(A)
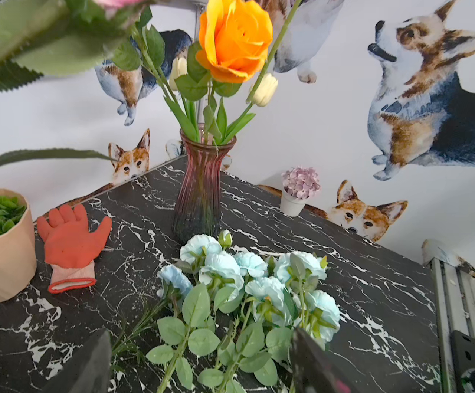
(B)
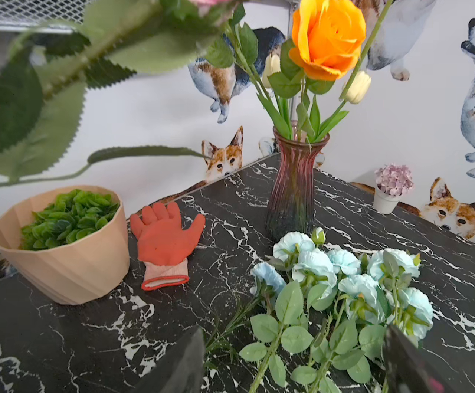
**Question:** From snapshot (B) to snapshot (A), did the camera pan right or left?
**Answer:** Right.

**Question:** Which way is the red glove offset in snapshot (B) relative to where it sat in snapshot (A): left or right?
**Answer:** Right.

